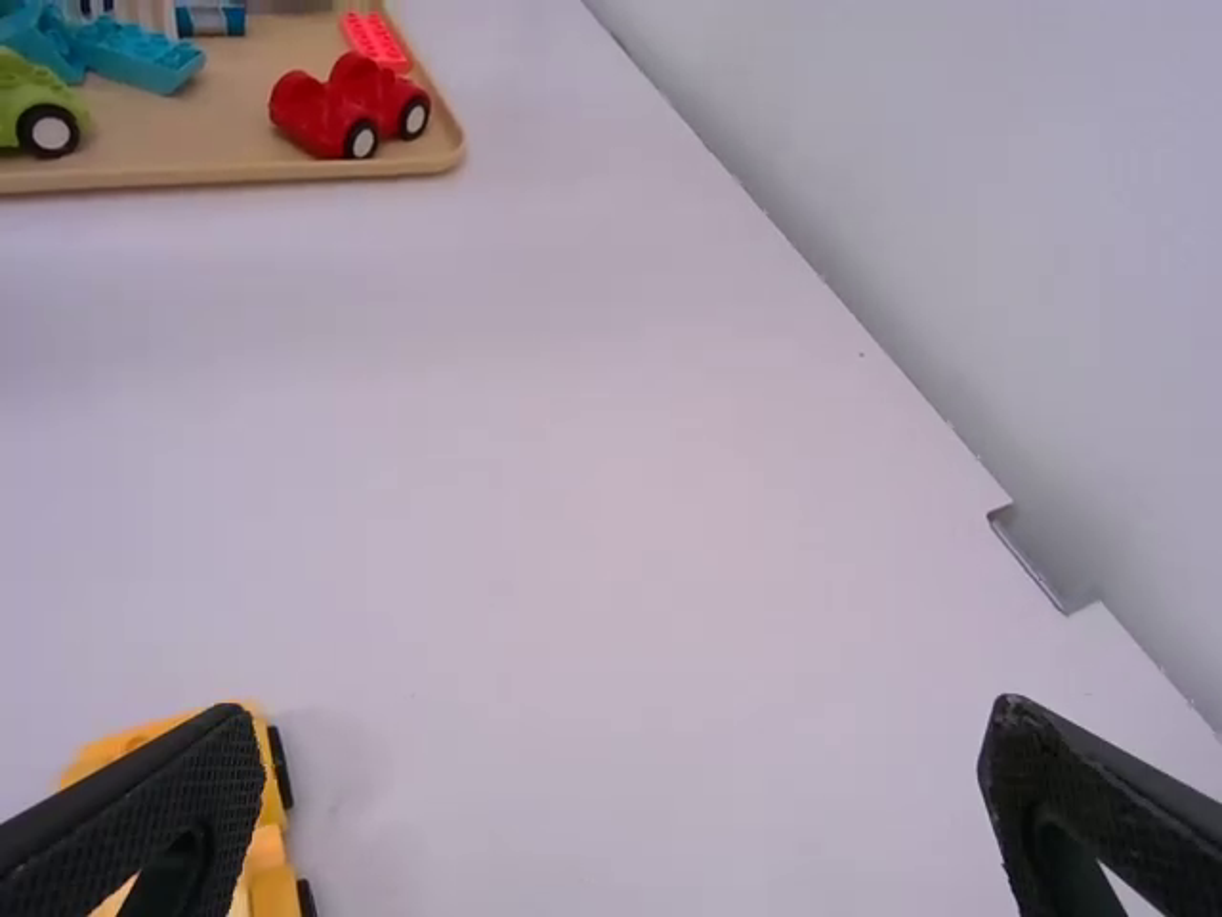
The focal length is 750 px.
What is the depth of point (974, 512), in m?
0.411
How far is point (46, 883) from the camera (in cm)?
6.2
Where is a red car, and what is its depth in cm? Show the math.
Position in the image: (337, 119)
Endpoints: (284, 129), (414, 86)
Size in the image = √((414 - 284)² + (129 - 86)²) = 137 px
Actual size ≈ 8.6 cm
Depth = focal length · actual size / size in the image = 750 · 8.6 / 137 = 47.1 cm
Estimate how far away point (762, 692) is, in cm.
31.2
